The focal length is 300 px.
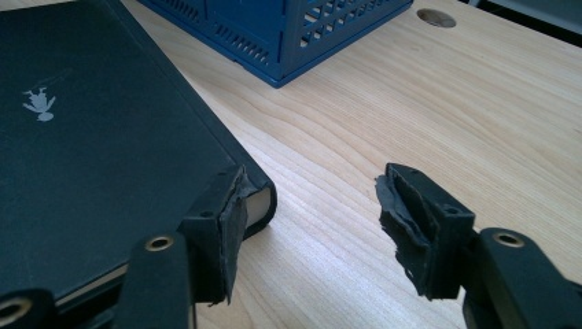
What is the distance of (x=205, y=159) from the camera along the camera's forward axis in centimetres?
13.7

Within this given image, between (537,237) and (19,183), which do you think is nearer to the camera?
(19,183)

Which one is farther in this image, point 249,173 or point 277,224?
point 277,224

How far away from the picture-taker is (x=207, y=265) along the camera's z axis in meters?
0.07

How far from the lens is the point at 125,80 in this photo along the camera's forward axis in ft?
0.54

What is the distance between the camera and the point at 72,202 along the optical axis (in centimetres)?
11.6

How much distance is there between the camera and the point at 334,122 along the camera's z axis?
224 millimetres

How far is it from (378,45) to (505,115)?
0.13m

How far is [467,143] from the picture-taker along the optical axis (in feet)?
0.75

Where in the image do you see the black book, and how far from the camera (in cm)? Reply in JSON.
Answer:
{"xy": [103, 137], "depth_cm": 13.7}

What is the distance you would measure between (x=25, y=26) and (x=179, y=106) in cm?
12.1

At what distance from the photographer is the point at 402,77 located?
274mm

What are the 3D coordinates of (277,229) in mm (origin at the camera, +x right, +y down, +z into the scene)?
(-7, 35, 164)

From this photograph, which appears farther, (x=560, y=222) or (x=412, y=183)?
(x=560, y=222)

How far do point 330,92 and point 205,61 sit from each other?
0.358 ft

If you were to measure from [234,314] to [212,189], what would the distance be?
0.08 metres

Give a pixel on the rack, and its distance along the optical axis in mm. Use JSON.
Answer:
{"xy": [288, 34], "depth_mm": 209}

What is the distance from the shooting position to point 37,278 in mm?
99

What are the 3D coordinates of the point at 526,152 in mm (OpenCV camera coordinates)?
(184, -10, 229)
